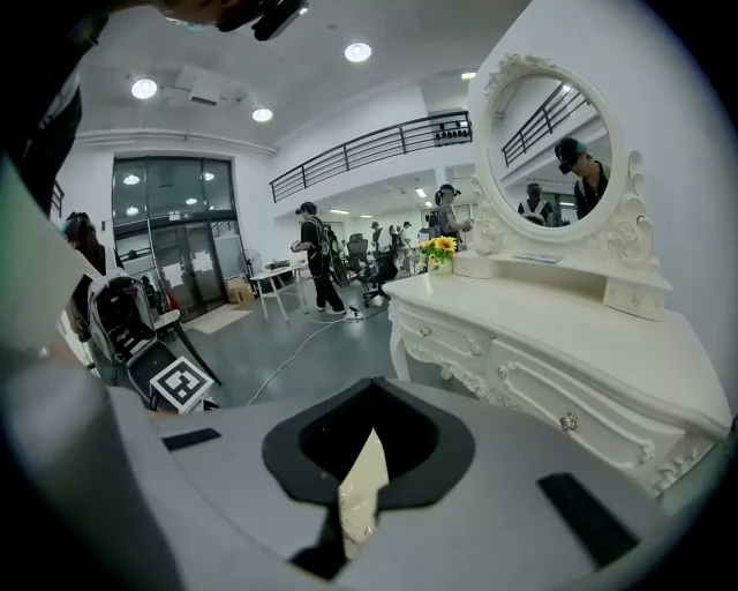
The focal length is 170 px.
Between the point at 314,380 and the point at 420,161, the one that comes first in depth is the point at 314,380.
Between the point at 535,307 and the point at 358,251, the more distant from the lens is the point at 358,251.
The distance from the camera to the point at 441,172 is 3.1 meters.
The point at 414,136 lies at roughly 3.0 meters from the camera.
